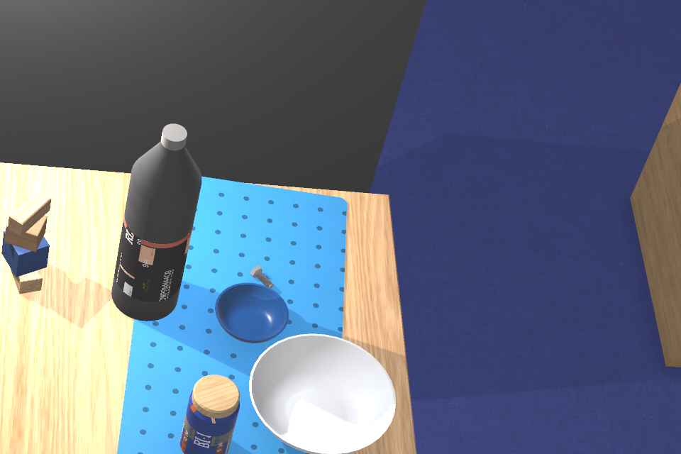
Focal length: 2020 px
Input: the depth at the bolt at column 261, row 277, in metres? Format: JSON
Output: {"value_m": 2.71}
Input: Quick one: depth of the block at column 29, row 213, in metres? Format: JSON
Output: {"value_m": 2.56}
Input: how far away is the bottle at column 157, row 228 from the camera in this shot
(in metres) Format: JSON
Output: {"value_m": 2.50}
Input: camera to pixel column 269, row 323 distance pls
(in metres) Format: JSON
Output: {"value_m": 2.67}
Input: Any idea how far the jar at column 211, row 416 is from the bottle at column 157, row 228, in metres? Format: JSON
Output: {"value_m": 0.25}
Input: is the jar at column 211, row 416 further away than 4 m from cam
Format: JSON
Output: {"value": false}
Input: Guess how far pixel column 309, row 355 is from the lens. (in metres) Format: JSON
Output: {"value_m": 2.62}
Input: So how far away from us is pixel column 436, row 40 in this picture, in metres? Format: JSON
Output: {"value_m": 4.19}
